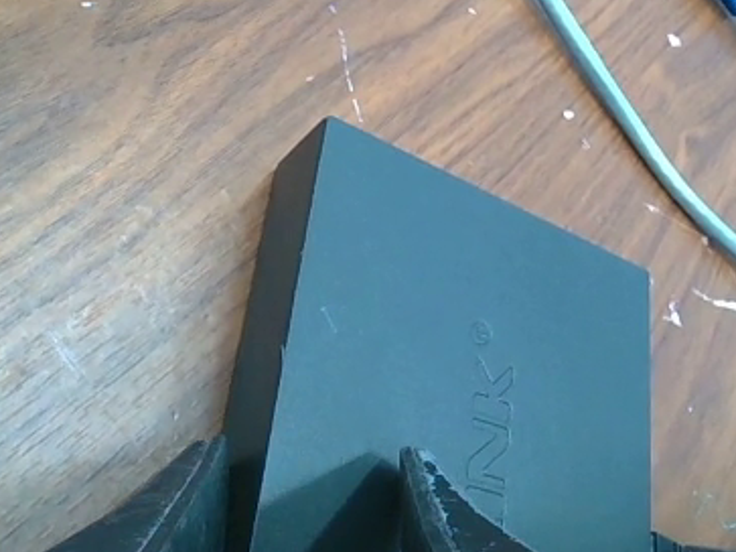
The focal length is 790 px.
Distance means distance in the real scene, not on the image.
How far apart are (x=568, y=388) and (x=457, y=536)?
91 mm

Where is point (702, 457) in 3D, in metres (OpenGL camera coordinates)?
(0.103, -0.056, -0.239)

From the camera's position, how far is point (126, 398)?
15.1 cm

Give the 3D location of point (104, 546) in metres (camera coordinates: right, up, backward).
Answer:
(-0.031, -0.032, -0.091)

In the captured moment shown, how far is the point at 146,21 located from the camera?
182 millimetres

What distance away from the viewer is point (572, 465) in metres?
0.173

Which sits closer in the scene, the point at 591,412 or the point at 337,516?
the point at 337,516

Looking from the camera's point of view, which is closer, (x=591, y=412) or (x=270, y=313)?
(x=270, y=313)

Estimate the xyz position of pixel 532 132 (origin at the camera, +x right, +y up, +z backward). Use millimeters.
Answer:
(50, 43, -243)

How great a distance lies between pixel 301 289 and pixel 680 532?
146mm

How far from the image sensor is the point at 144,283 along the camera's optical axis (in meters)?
0.161

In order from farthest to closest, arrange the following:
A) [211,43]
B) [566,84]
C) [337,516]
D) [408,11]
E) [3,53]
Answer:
[566,84]
[408,11]
[211,43]
[3,53]
[337,516]

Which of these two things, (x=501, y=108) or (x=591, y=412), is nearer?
(x=591, y=412)

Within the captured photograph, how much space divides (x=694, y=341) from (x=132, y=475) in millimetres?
185

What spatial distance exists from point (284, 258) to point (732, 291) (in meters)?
0.185

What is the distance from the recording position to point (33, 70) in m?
0.163

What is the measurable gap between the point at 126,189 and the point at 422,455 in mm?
83

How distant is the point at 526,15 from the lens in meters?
0.260

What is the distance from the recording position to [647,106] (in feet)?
0.927

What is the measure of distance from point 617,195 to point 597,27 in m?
0.065

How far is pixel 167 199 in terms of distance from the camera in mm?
170

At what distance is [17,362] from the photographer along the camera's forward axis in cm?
14.3

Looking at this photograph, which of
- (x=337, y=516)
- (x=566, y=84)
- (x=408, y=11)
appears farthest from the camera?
(x=566, y=84)
